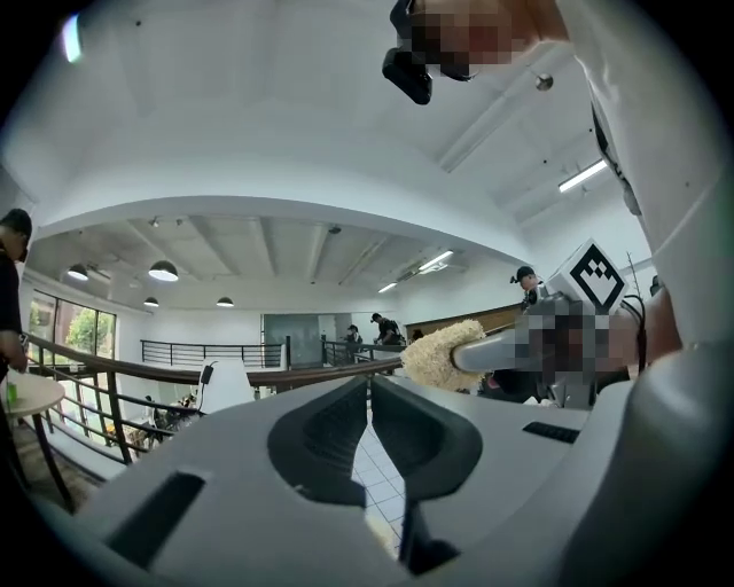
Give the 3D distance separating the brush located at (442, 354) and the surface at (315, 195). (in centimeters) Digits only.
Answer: 131.5
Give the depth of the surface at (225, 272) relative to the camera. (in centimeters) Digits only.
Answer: 406.4
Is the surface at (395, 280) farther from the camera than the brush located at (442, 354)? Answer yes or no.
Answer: Yes.
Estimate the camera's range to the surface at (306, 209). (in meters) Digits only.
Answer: 1.136
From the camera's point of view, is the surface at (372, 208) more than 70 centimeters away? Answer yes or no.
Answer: Yes.
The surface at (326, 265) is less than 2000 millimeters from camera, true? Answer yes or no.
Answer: No.
